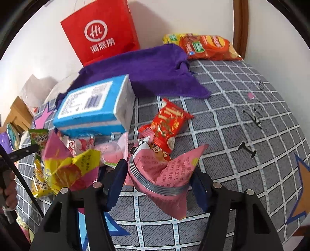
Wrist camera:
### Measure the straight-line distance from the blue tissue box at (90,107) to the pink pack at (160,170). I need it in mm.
~134 mm

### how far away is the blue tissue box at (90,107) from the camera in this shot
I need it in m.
~0.152 m

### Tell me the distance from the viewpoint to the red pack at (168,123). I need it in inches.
~6.3 in

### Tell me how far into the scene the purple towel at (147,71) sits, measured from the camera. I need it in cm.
~28.1 cm

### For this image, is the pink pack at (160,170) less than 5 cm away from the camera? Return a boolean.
false

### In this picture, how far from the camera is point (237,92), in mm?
~197 mm

